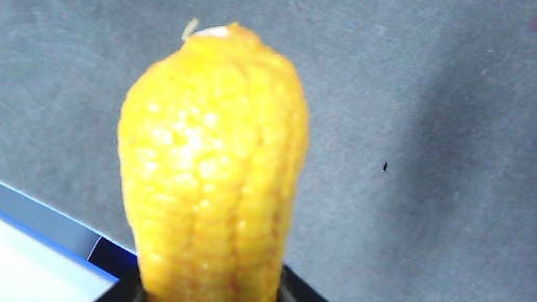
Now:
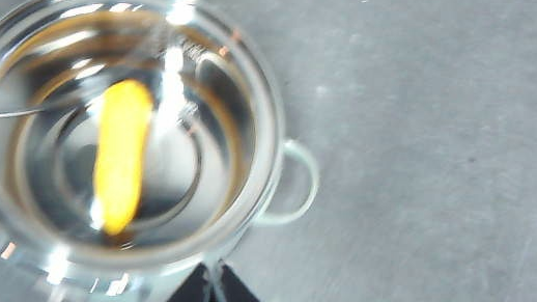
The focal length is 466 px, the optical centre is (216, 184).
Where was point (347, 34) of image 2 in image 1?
out of view
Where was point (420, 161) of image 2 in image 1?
out of view
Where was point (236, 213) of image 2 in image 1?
out of view
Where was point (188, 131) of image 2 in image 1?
out of view
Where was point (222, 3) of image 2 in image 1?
out of view
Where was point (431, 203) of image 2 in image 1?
out of view
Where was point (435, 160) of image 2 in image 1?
out of view
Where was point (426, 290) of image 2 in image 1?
out of view
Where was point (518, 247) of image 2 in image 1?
out of view
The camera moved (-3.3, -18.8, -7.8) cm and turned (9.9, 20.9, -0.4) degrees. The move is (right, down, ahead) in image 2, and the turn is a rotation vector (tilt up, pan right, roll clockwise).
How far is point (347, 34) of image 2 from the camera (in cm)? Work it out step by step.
Same point in image 1: out of view, so can't triangulate
Depth by eye ≈ 55.3 cm
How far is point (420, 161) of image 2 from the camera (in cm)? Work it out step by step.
Same point in image 1: out of view, so can't triangulate
Depth by eye ≈ 51.6 cm
